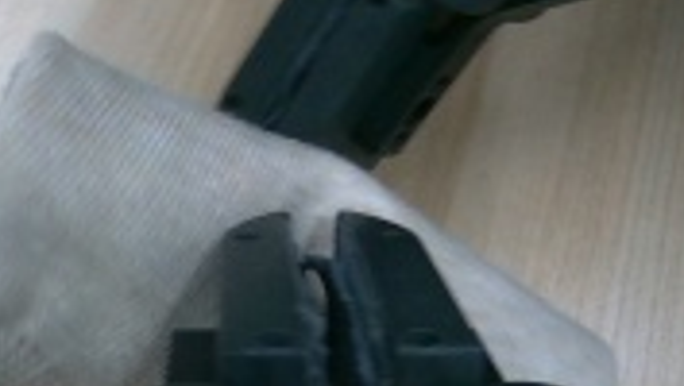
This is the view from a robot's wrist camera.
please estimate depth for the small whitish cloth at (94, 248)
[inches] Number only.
3.2
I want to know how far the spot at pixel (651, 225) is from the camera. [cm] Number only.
16.3
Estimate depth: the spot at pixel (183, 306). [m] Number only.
0.087
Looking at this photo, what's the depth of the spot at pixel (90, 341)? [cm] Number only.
8.5
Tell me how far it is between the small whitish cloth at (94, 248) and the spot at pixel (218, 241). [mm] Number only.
13
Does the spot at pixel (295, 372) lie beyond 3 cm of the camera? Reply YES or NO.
YES
